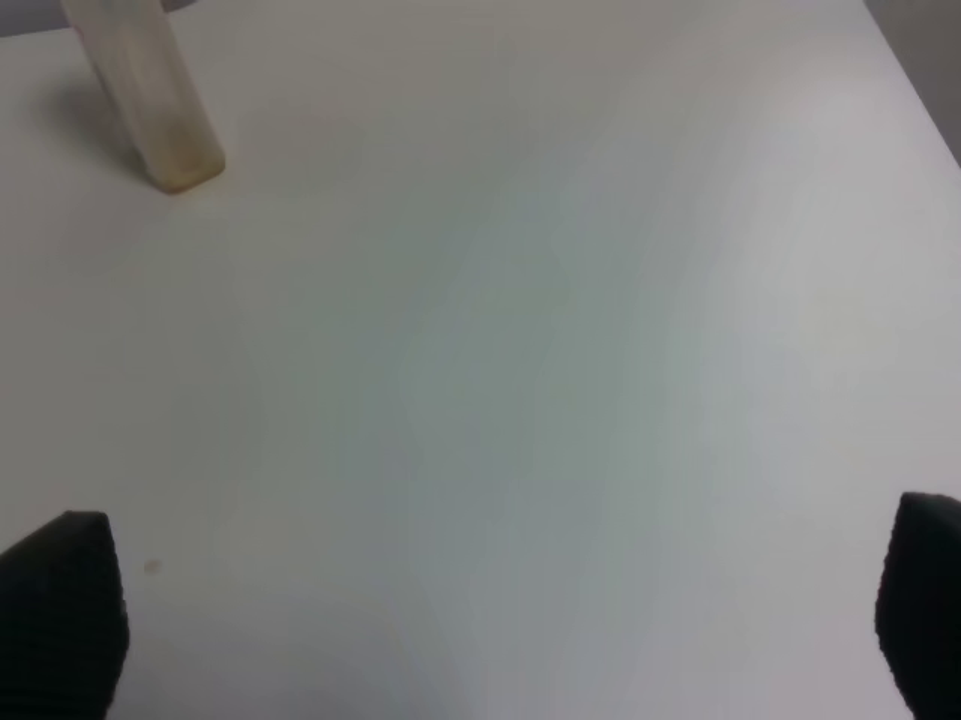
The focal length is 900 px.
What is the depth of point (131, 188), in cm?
51.6
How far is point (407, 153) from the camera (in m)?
0.52
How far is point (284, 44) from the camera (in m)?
0.59
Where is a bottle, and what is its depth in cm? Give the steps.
Pixel: (147, 98)
Edges: (111, 101), (185, 64)
Size in pixels = √((185 − 111)² + (101 − 64)²) = 83 px
Physical size ≈ 4.1 cm
Distance = focal length × physical size / size in pixels = 900 × 4.1 / 83 = 44.5 cm
